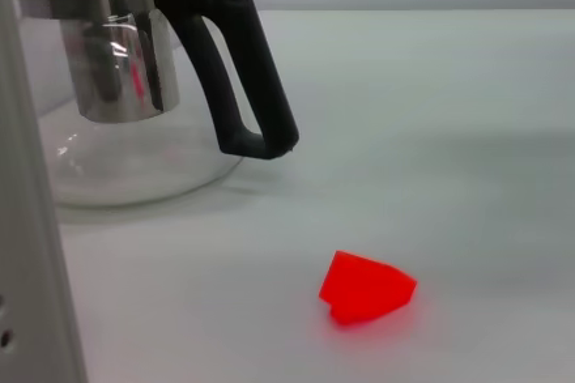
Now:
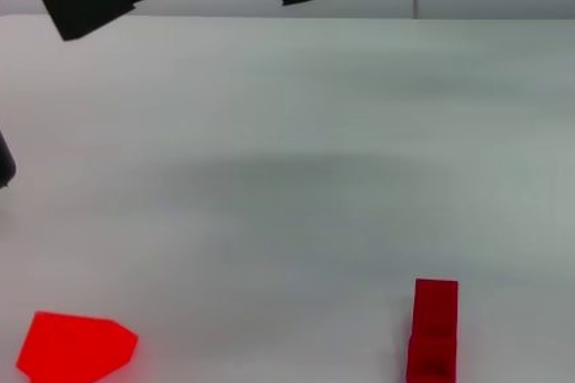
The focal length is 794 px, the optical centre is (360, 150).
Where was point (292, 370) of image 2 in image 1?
[559, 323]
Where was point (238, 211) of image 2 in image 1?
[489, 182]
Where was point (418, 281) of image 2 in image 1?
out of view
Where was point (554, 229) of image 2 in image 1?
out of view
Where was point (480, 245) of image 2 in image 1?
out of view
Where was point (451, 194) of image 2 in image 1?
out of view
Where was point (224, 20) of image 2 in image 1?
[452, 12]
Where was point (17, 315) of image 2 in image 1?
[308, 258]
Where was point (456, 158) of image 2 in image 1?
out of view
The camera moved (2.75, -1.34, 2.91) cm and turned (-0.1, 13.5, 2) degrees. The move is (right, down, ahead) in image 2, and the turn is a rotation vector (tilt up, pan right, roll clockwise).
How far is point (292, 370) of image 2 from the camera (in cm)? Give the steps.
In image 1: (559, 323)
Lens distortion: small
With the camera's turn undone = (559, 323) rotated by (0.1, -13.5, -2) degrees = (374, 313)
Shift in x = 374 - 292 = 82 px
Pixels from centre = 374 - 360 = 14 px
Depth = (focal length * move right - pixels from centre * move ahead) / shift = (794 * 2.75 - 14 * 2.91) / 82 = (2183.5 - 40.74) / 82 = 2142.76 / 82 = 26.1 cm
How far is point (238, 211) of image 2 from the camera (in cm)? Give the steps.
In image 1: (489, 182)
Lens distortion: small
With the camera's turn undone = (489, 182) rotated by (0.1, -13.5, -2) degrees = (302, 179)
Shift in x = 302 - 238 = 64 px
Pixels from centre = 302 - 360 = -58 px
Depth = (focal length * move right - pixels from centre * move ahead) / shift = (794 * 2.75 - (-58) * 2.91) / 64 = (2183.5 - (-168.78)) / 64 = 2352.28 / 64 = 36.8 cm
